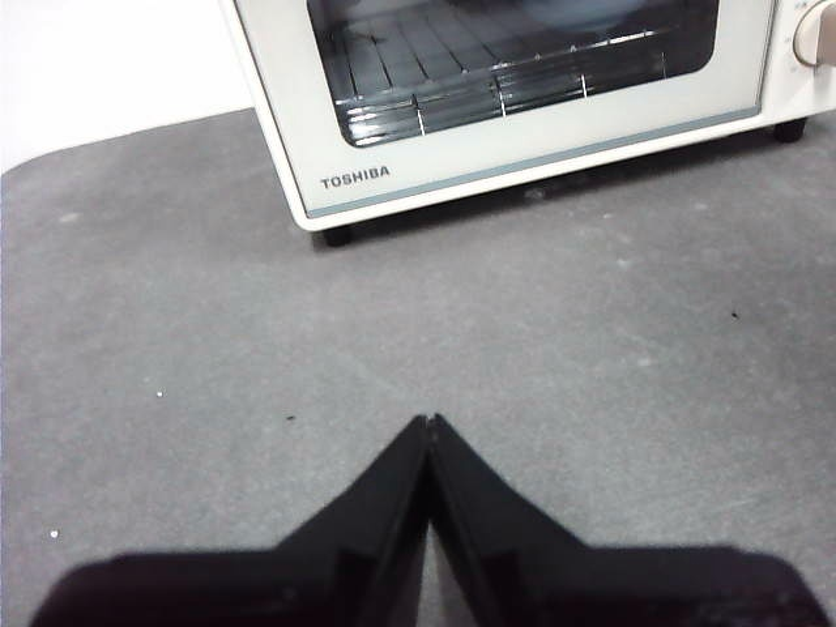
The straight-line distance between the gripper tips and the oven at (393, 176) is 27.4 cm.
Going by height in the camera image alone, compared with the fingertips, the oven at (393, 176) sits higher.
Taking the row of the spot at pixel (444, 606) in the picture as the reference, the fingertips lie above it.
